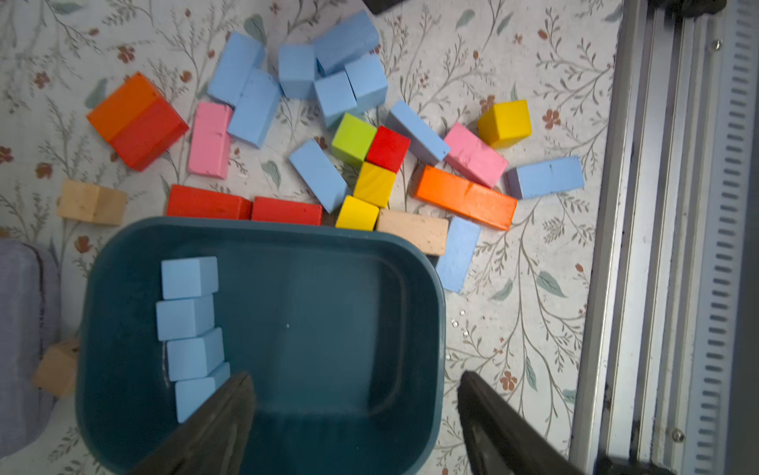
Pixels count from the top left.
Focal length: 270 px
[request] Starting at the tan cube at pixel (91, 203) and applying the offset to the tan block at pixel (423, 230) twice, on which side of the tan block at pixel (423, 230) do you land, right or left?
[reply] right
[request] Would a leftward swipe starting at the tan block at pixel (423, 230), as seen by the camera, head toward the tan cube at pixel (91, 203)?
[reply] yes
